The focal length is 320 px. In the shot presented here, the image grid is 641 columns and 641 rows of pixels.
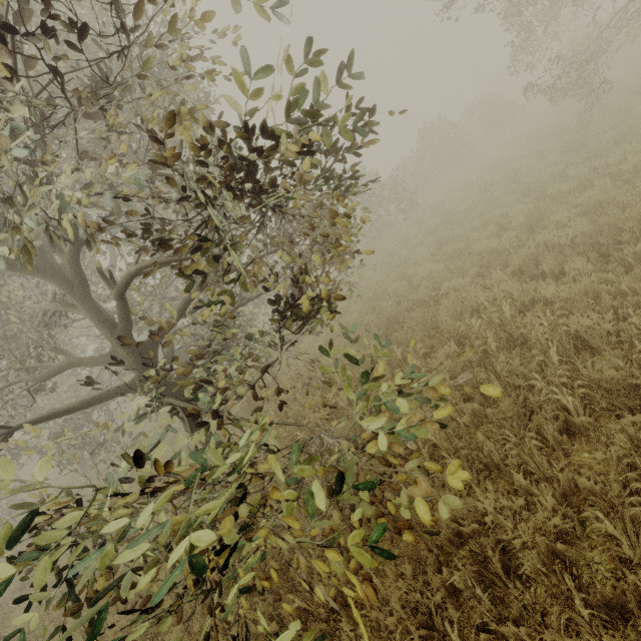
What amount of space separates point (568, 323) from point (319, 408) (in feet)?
15.4

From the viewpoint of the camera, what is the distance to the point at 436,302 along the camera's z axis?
26.4ft

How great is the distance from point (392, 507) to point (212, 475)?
1265 millimetres

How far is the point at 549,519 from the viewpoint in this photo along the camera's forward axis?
9.29 ft

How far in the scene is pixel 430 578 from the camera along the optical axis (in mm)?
2896

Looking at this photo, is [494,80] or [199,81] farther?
[494,80]

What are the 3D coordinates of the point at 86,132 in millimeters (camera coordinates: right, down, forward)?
(-2420, -1943, 3316)

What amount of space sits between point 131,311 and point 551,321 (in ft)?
16.1

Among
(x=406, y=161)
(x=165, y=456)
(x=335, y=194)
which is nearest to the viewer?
(x=335, y=194)

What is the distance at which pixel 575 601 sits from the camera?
2062 millimetres

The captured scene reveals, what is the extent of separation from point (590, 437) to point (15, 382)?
821 cm

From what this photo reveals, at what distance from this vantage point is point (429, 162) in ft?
68.1

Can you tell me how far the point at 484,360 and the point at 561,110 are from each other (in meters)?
15.9

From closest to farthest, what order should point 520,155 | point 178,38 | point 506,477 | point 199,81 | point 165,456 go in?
point 178,38, point 506,477, point 199,81, point 165,456, point 520,155

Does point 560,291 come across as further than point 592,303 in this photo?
Yes

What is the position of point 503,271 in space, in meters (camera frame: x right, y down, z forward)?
(3.60, -0.96, 6.31)

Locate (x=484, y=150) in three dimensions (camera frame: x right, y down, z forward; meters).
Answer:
(9.60, -9.96, 18.80)

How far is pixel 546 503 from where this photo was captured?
2.68 metres

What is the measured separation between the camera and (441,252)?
970 centimetres

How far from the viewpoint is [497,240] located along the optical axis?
7430mm

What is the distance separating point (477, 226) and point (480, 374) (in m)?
6.88

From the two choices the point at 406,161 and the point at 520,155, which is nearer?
the point at 520,155

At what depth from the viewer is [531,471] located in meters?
3.43
